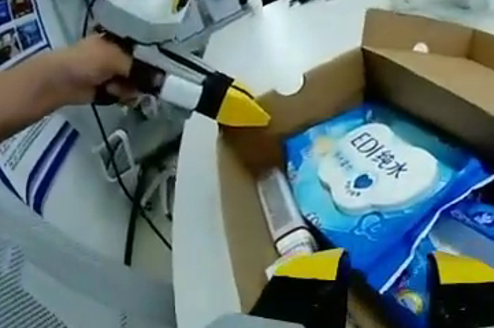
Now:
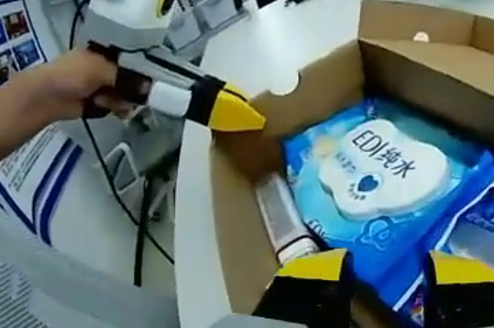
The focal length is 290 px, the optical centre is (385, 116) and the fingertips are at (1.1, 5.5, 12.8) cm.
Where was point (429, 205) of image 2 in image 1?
[418, 204]
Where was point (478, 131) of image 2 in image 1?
[467, 140]
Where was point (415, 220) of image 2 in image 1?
[404, 216]
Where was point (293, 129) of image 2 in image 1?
[295, 127]
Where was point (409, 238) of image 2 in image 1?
[398, 231]
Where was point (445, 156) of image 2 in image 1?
[435, 160]
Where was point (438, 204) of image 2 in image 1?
[426, 203]
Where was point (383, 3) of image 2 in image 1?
[387, 14]
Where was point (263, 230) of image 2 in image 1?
[263, 220]
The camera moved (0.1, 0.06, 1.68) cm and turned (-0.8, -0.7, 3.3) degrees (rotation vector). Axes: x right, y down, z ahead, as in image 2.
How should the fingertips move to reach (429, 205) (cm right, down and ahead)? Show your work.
In image 1: (418, 204)
Lens distortion: small
With the camera's turn undone = (418, 204) rotated by (0.8, 0.7, -3.3) degrees = (426, 198)
Shift in y = 198 - 205 = -7 px, too small to triangulate
Depth ≈ 15.0 cm
Right of the camera ≈ 2.4 cm
Down from the camera ≈ 4.8 cm
From the fingertips = (right, down, depth) - fingertips = (2.4, 4.8, 15.0) - (1.1, 5.5, 12.8) = (1.3, -0.7, 2.2) cm
Between the fingers? no
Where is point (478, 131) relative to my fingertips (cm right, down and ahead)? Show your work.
In image 1: (467, 140)
Lens distortion: small
With the camera's turn undone = (467, 140) rotated by (0.8, 0.7, -3.3) degrees = (472, 131)
Shift in x = 472 - 478 = -6 px, too small to triangulate
Depth ≈ 16.2 cm
Right of the camera ≈ 5.4 cm
Down from the camera ≈ 0.9 cm
From the fingertips = (right, down, depth) - fingertips = (5.4, 0.9, 16.2) - (1.1, 5.5, 12.8) = (4.3, -4.6, 3.4) cm
Between the fingers? no
